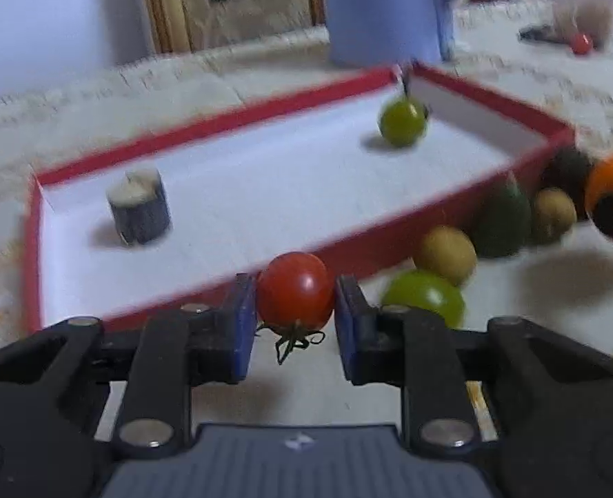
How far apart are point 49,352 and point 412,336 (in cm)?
6.8

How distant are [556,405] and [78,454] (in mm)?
65

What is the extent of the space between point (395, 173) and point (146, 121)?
280mm

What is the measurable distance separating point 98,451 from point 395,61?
0.533 m

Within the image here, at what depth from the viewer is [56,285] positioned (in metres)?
0.266

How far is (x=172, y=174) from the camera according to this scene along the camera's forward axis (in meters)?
0.365

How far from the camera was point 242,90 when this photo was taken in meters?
0.531

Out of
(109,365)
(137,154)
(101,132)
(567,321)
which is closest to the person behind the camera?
(109,365)

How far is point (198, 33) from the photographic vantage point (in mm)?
948

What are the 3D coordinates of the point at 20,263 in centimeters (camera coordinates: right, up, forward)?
(-18.1, -1.6, 29.3)

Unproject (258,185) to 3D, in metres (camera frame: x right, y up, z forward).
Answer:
(-0.032, 0.042, 0.340)

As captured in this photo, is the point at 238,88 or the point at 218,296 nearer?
the point at 218,296

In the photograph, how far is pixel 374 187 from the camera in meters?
0.322

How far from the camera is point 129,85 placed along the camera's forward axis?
23.90 inches

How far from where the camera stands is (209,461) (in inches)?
2.38

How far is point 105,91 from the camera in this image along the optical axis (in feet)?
1.981

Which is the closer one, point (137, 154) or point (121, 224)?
point (121, 224)

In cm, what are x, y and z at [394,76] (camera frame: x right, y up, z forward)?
(7.7, 14.7, 42.1)

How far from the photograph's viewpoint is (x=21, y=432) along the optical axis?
5.9cm

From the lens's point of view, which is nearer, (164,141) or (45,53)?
(164,141)

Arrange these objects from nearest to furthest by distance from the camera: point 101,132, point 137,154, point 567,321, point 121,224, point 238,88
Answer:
1. point 567,321
2. point 121,224
3. point 137,154
4. point 101,132
5. point 238,88

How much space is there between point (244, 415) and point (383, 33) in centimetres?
44.7

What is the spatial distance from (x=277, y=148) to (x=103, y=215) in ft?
0.457
